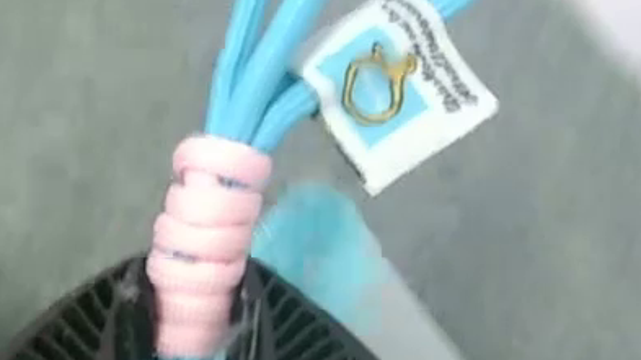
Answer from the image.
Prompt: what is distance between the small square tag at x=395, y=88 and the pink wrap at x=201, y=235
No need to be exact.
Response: Around 4 cm

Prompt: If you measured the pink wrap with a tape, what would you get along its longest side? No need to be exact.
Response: Around 4 cm

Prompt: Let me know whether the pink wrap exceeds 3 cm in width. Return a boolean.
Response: False

